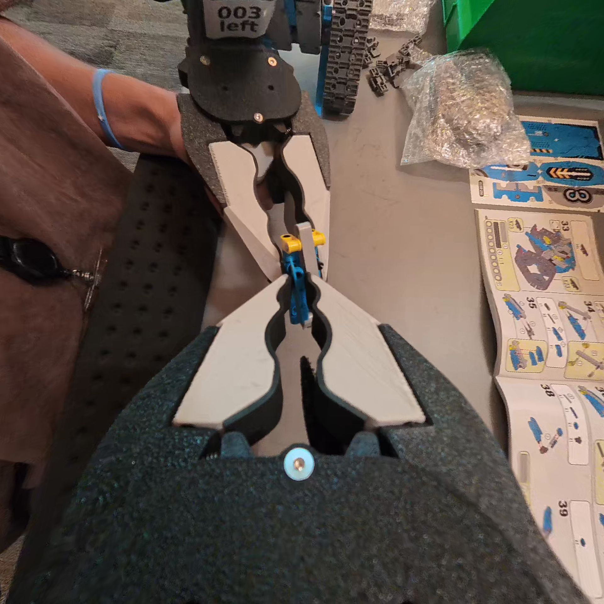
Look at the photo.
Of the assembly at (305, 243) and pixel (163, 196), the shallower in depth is the assembly at (305, 243).
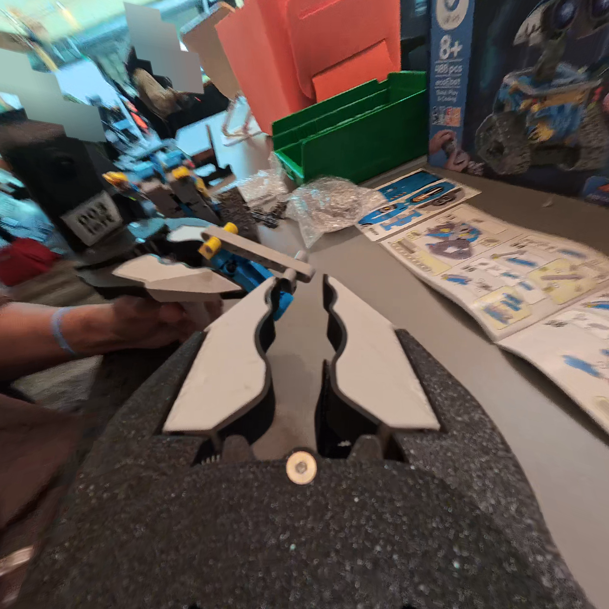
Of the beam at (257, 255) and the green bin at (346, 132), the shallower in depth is the beam.
